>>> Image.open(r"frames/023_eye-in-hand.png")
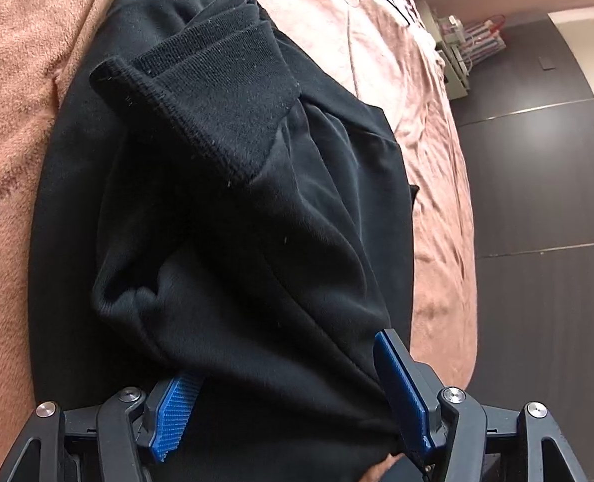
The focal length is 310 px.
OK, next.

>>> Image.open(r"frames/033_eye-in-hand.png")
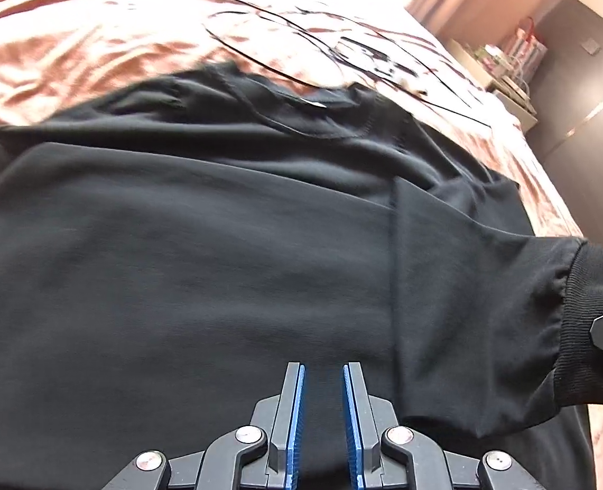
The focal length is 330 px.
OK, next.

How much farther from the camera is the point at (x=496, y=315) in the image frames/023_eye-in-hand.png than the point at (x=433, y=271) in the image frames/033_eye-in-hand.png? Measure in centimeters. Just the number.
87.7

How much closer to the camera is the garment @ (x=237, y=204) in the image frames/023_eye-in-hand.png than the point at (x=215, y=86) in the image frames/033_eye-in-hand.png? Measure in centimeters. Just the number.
15.4

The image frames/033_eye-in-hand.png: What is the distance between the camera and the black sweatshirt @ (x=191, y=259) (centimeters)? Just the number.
18.0

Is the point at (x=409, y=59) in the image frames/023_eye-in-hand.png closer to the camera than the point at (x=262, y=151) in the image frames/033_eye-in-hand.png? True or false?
False.

